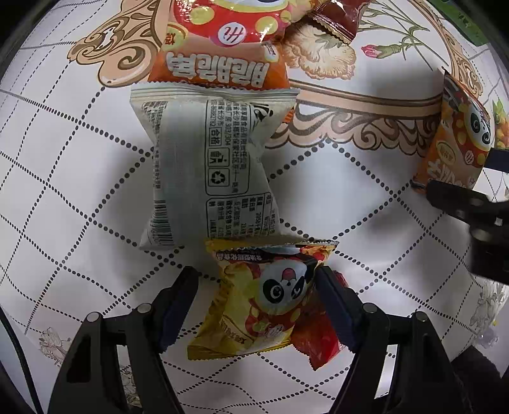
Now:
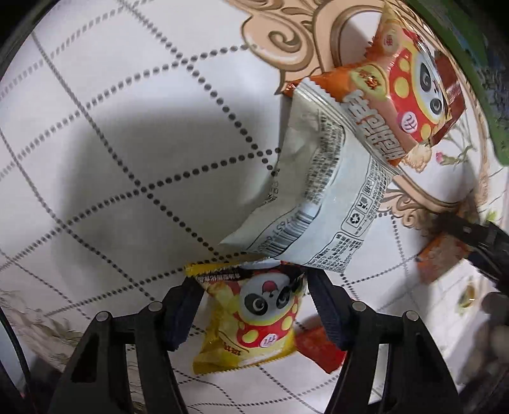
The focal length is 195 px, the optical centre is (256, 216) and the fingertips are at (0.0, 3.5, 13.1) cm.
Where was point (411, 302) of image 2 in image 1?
[438, 243]
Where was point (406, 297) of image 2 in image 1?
[428, 239]
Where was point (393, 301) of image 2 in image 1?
[411, 247]
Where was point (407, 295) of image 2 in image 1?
[429, 236]
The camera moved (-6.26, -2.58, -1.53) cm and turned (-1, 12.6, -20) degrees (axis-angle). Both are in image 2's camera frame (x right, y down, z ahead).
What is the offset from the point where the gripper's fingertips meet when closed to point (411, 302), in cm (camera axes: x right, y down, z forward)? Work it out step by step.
Match in image 1: (438, 243)
Lens distortion: too large to triangulate
Depth ≈ 14.4 cm
Right of the camera ≈ 16.7 cm
Down from the camera ≈ 9.3 cm
Offset = (right, down, depth) − fingertips = (16.7, 9.3, 14.4) − (0.0, 3.5, 13.1) = (16.7, 5.8, 1.3) cm
Between the fingers? no
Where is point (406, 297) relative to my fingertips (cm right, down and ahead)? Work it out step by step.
Match in image 1: (428, 239)
Lens distortion: too large to triangulate
Depth ≈ 13.8 cm
Right of the camera ≈ 14.9 cm
Down from the camera ≈ 8.1 cm
Offset = (right, down, depth) − fingertips = (14.9, 8.1, 13.8) − (0.0, 3.5, 13.1) = (14.9, 4.6, 0.7) cm
Between the fingers? no
